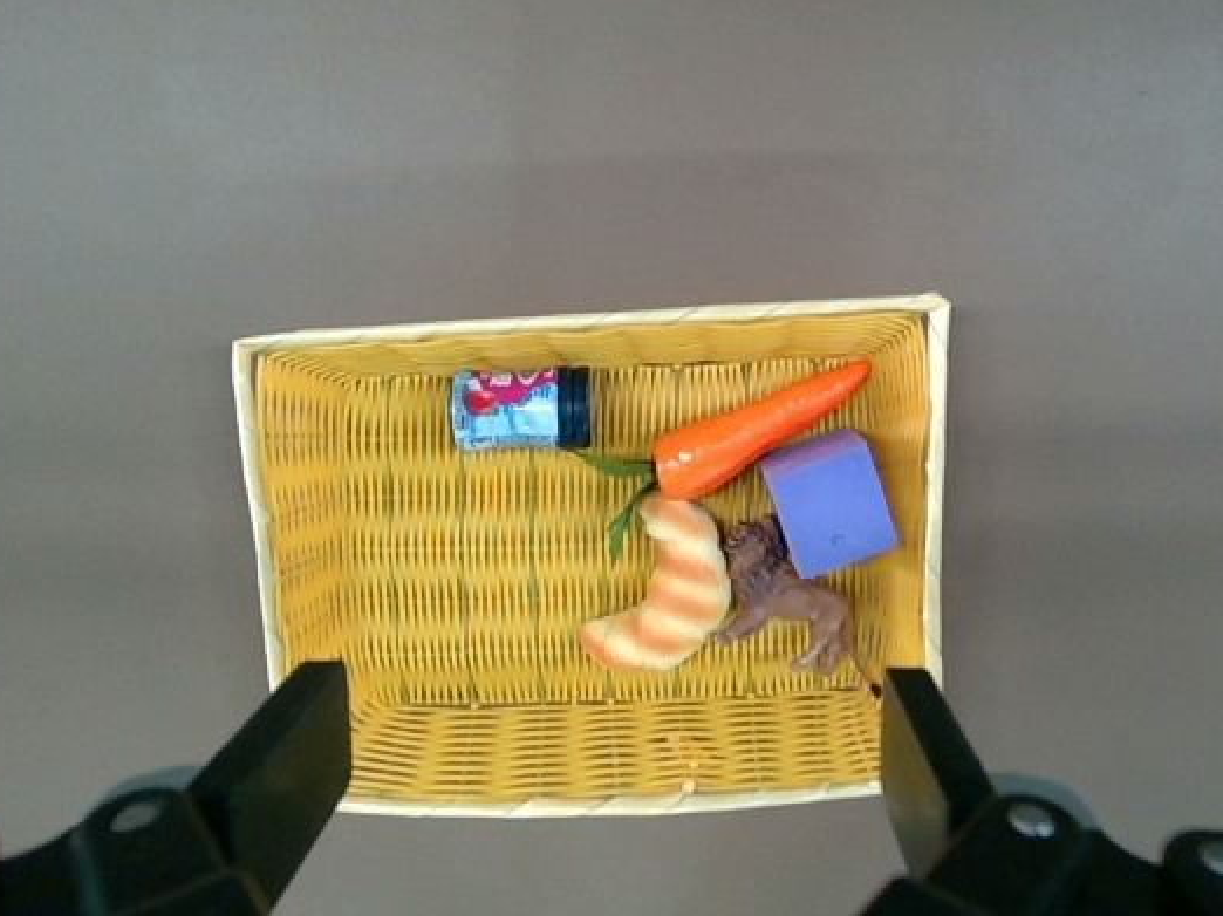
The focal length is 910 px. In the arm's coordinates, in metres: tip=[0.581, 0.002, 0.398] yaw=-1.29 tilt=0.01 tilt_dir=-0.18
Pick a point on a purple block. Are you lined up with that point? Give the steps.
Purple block: pixel (823, 481)
Spot straight below the gripper: (657, 388)
Gap right in the image ≈ 0.093 m
Gap up in the image ≈ -0.049 m
Image right, in the arm's axes = (cos(yaw), sin(yaw)) = (cos(-1.29), sin(-1.29)) = (0.277, -0.961)
Image up, in the arm's axes = (-sin(yaw), cos(yaw)) = (0.961, 0.277)
Move = gap right * image right + gap up * image up = 0.093 * (0.277, -0.961) + (-0.049) * (0.961, 0.277) = (-0.021, -0.103) m
Goal = tip + move = (0.581, 0.002) + (-0.021, -0.103) = (0.560, -0.101) m
Distance to move = sqrt((-0.021)^2 + (-0.103)^2) = 0.105 m
Lined up (within 0.02 m)? 0.105 >= 0.02, so no
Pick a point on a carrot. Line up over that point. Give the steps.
Carrot: pixel (697, 458)
Spot straight below the gripper: (657, 388)
Gap right in the image ≈ 0.022 m
Gap up in the image ≈ -0.035 m
Image right, in the arm's axes = (cos(yaw), sin(yaw)) = (cos(-1.29), sin(-1.29)) = (0.277, -0.961)
Image up, in the arm's axes = (-sin(yaw), cos(yaw)) = (0.961, 0.277)
Move = gap right * image right + gap up * image up = 0.022 * (0.277, -0.961) + (-0.035) * (0.961, 0.277) = (-0.028, -0.031) m
Goal = tip + move = (0.581, 0.002) + (-0.028, -0.031) = (0.553, -0.029) m
Distance to move = sqrt((-0.028)^2 + (-0.031)^2) = 0.042 m
Lined up before the move (within 0.02 m)? 0.042 >= 0.02, so no
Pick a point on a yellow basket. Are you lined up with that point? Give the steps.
Yellow basket: pixel (441, 570)
Spot straight below the gripper: (657, 388)
Gap right in the image ≈ -0.138 m
Gap up in the image ≈ -0.113 m
Image right, in the arm's axes = (cos(yaw), sin(yaw)) = (cos(-1.29), sin(-1.29)) = (0.277, -0.961)
Image up, in the arm's axes = (-sin(yaw), cos(yaw)) = (0.961, 0.277)
Move = gap right * image right + gap up * image up = -0.138 * (0.277, -0.961) + (-0.113) * (0.961, 0.277) = (-0.147, 0.101) m
Goal = tip + move = (0.581, 0.002) + (-0.147, 0.101) = (0.434, 0.103) m
Distance to move = sqrt((-0.147)^2 + 0.101^2) = 0.178 m
Lined up (within 0.02 m)? 0.178 >= 0.02, so no
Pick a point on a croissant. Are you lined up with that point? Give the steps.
Croissant: pixel (687, 600)
Spot straight below the gripper: (657, 388)
Gap right in the image ≈ 0.015 m
Gap up in the image ≈ -0.123 m
Image right, in the arm's axes = (cos(yaw), sin(yaw)) = (cos(-1.29), sin(-1.29)) = (0.277, -0.961)
Image up, in the arm's axes = (-sin(yaw), cos(yaw)) = (0.961, 0.277)
Move = gap right * image right + gap up * image up = 0.015 * (0.277, -0.961) + (-0.123) * (0.961, 0.277) = (-0.114, -0.048) m
Goal = tip + move = (0.581, 0.002) + (-0.114, -0.048) = (0.467, -0.046) m
Distance to move = sqrt((-0.114)^2 + (-0.048)^2) = 0.124 m
Lined up (within 0.02 m)? 0.124 >= 0.02, so no
